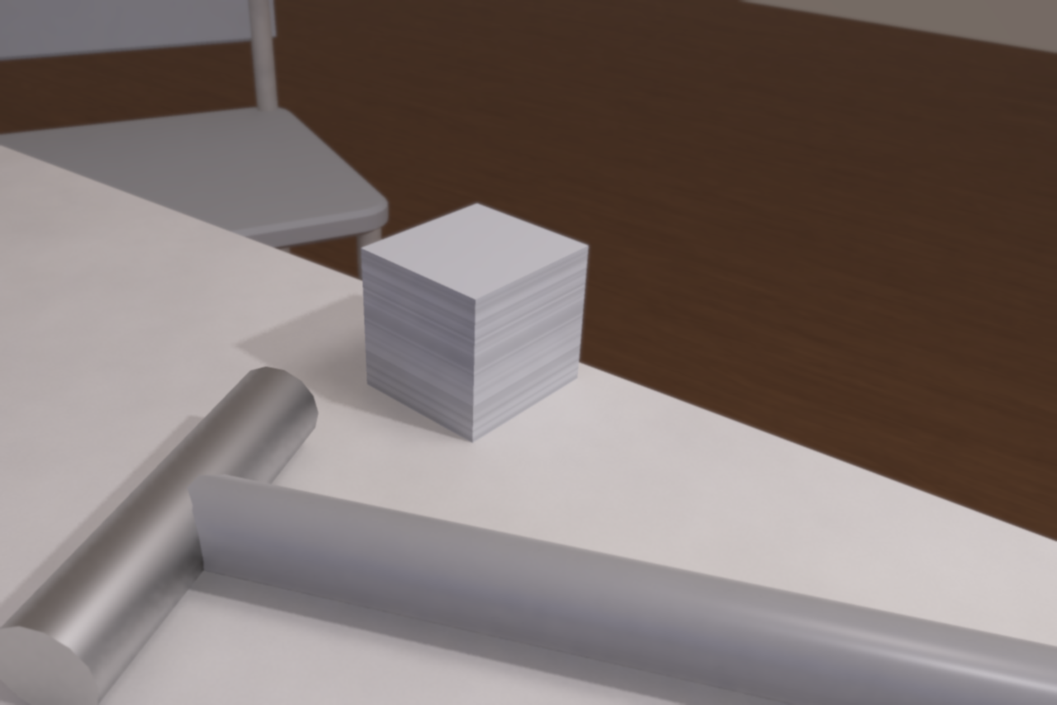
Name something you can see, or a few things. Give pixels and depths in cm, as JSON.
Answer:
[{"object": "block", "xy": [473, 317], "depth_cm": 29.4}]

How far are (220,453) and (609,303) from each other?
1696 mm

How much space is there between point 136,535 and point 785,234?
2.171 meters

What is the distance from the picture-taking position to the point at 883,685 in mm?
215

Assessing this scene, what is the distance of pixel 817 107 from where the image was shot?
3.158 m

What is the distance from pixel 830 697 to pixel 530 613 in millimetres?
68

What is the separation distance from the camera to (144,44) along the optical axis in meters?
1.288

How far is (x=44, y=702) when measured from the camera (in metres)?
0.220

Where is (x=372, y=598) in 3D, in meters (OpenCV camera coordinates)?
(-0.037, 0.059, 0.240)

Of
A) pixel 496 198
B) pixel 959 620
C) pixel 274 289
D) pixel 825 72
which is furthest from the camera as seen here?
pixel 825 72

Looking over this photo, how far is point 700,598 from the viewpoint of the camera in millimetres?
227

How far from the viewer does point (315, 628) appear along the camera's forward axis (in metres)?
0.247

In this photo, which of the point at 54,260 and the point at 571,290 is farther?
the point at 54,260

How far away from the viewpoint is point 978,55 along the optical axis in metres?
3.869

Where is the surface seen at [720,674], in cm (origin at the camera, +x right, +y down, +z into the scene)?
(4.3, 7.2, 22.4)

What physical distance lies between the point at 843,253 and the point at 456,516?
6.748ft

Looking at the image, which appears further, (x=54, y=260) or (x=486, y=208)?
(x=54, y=260)

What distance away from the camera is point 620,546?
0.278m
